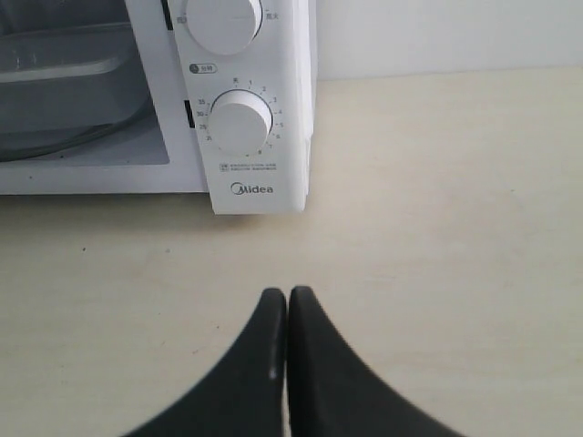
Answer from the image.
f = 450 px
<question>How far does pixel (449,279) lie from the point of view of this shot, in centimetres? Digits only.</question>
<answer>34.5</answer>
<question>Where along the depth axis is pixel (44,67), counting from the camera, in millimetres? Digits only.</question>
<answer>413</answer>
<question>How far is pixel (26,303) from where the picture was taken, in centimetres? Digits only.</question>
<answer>35.5</answer>
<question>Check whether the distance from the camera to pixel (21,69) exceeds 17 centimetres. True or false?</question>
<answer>true</answer>
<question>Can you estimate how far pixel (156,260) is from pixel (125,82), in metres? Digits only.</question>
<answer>0.173</answer>
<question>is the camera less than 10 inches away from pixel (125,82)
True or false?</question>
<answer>false</answer>
